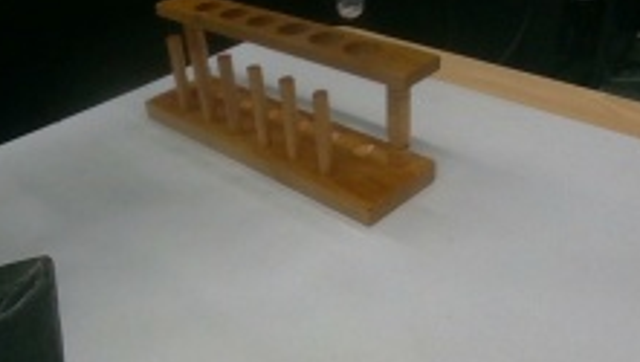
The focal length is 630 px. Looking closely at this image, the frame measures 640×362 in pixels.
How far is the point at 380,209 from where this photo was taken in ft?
1.258

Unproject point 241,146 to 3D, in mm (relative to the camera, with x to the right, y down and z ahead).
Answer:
(-55, -24, 445)

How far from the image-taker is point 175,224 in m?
0.397

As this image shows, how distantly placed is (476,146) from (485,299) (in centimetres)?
15.7

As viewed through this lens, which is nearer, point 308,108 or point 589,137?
point 589,137

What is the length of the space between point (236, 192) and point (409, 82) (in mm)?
138

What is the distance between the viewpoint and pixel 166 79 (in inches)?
23.41

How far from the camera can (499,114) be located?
49.4cm

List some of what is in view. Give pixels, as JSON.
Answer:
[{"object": "wooden rack", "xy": [308, 102]}]

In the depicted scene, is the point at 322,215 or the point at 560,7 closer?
the point at 322,215

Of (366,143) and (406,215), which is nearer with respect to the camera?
(406,215)

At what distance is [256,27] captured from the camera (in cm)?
43.6

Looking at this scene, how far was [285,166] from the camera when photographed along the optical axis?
1.373 ft

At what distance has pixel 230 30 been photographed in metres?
0.449

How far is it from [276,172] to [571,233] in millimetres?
189

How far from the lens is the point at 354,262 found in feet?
1.168

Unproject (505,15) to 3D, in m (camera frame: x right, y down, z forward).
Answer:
(0.437, -0.386, 1.544)

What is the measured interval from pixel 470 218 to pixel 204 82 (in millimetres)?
224
